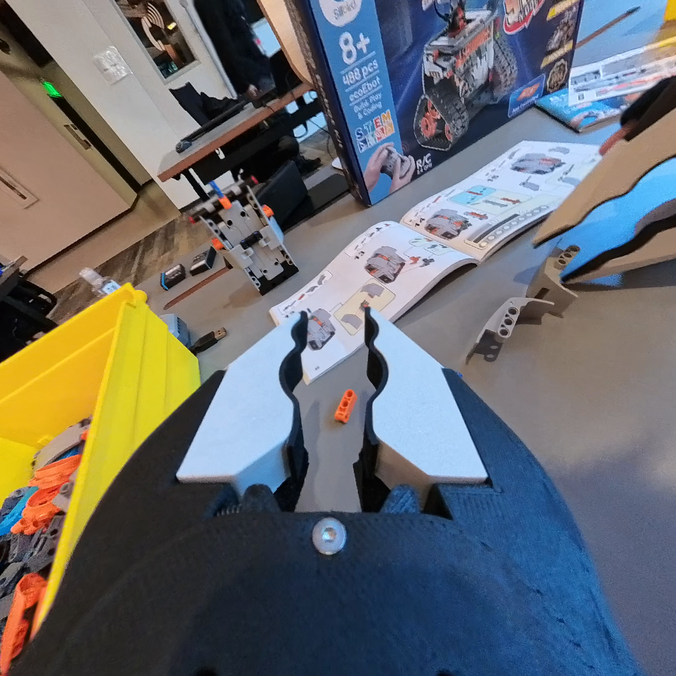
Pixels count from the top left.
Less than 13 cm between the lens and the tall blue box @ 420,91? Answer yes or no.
no
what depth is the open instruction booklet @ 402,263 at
26.1 cm
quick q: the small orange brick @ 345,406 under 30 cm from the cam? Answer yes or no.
yes
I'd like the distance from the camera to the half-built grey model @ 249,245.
30.1 cm
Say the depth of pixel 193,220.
28.0 cm
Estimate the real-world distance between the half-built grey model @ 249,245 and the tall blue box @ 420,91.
26.4 cm
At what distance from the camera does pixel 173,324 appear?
33.5 cm
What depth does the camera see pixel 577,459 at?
14.1 cm
